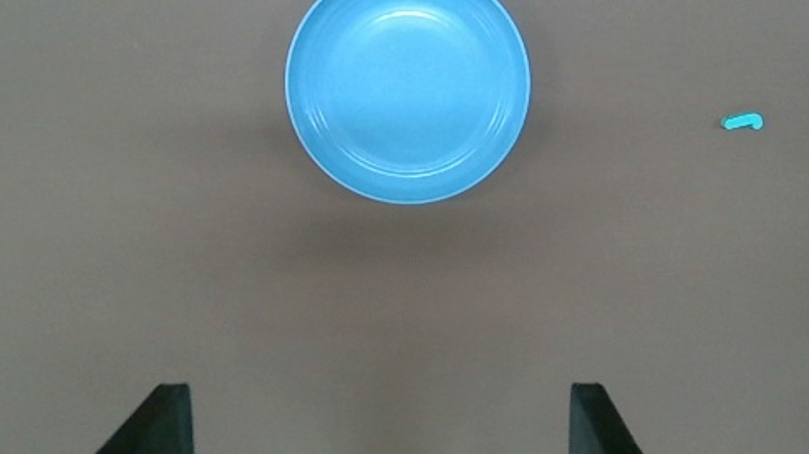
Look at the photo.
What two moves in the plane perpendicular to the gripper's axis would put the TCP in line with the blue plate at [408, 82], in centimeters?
left 0.2 centimeters / up 9.0 centimeters
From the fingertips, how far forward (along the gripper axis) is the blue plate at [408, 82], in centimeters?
roughly 38.4 centimeters
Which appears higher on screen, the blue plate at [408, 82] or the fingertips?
the blue plate at [408, 82]
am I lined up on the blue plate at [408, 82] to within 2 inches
no
